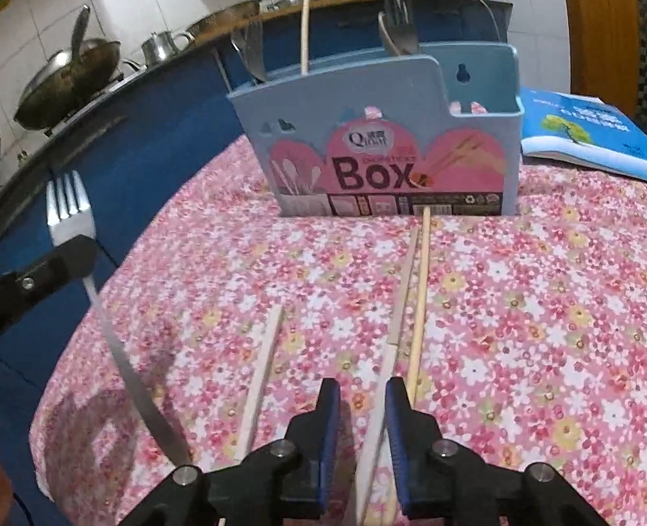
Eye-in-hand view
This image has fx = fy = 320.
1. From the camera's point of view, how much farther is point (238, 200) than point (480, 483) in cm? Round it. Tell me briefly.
I'd say 28 cm.
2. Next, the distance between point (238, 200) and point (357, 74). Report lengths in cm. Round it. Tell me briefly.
I'd say 21 cm.
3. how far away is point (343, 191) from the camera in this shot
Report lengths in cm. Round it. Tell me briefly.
Roughly 22 cm.
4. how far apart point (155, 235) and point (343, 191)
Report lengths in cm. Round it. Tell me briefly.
Just about 23 cm.
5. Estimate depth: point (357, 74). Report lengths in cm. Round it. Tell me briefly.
It's roughly 16 cm from the lens.
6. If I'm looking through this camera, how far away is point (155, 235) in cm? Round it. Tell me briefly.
I'd estimate 33 cm.
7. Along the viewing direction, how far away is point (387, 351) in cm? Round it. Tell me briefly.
I'd estimate 14 cm.
